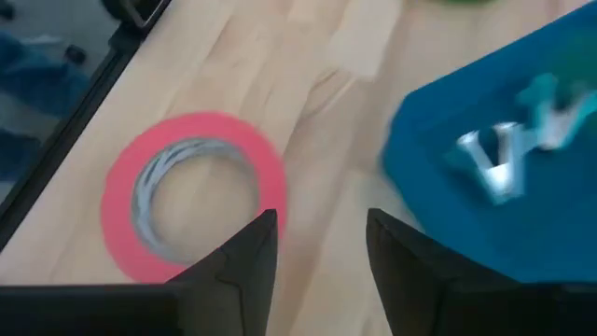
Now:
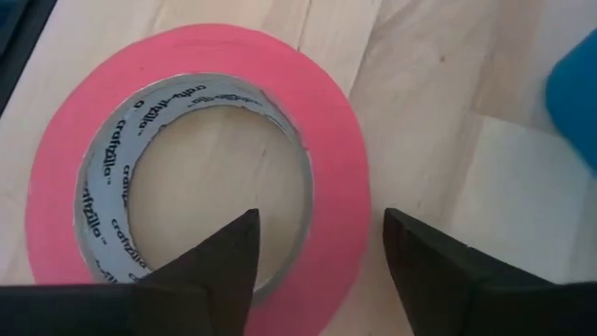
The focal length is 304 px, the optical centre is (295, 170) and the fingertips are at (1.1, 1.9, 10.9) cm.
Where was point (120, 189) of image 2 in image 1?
[149, 197]
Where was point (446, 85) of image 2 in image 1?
[333, 152]
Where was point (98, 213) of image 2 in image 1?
[139, 208]
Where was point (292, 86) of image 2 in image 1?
[252, 147]
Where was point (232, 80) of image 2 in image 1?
[221, 141]
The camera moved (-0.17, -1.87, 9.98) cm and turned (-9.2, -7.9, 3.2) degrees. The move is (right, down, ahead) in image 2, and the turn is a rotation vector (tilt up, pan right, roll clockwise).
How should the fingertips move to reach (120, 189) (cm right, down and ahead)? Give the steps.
Same point in image 1: (149, 197)
Lens distortion: small
Without the rotation = (149, 197) rotated by (9.2, 7.9, -3.2) degrees = (198, 154)
Shift in x = 198 − 120 = 78 px
Pixels from centre = 198 − 295 = -97 px
Depth = (focal length × move right − pixels from centre × move ahead) ÷ shift = (304 × (-0.17) − (-97) × 9.98) ÷ 78 = (-51.68 − (-968.06)) ÷ 78 = 916.38 ÷ 78 = 11.7 cm
Right of the camera = (x − centre x) × depth ÷ focal length = (120 − 295) × 11.7 ÷ 304 = -6.7 cm
Down from the camera = (y − centre y) × depth ÷ focal length = (189 − 170) × 11.7 ÷ 304 = 0.7 cm
Offset = (right, down, depth) − fingertips = (-6.7, 0.7, 11.7) − (1.1, 1.9, 10.9) = (-7.8, -1.2, 0.8) cm
Is that point where the fingertips would close? no
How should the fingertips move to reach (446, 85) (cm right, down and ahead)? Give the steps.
Same point in image 1: (333, 152)
Lens distortion: small
Without the rotation = (333, 152) rotated by (9.2, 7.9, -3.2) degrees = (376, 97)
Shift in x = 376 − 446 = -70 px
Pixels from centre = 376 − 295 = 81 px
Depth = (focal length × move right − pixels from centre × move ahead) ÷ shift = (304 × (-0.17) − 81 × 9.98) ÷ (-70) = (-51.68 − 808.38) ÷ (-70) = -860.06 ÷ (-70) = 12.3 cm
Right of the camera = (x − centre x) × depth ÷ focal length = (446 − 295) × 12.3 ÷ 304 = 6.1 cm
Down from the camera = (y − centre y) × depth ÷ focal length = (85 − 170) × 12.3 ÷ 304 = -3.4 cm
Offset = (right, down, depth) − fingertips = (6.1, -3.4, 12.3) − (1.1, 1.9, 10.9) = (5.0, -5.3, 1.4) cm
Is that point where the fingertips would close? no
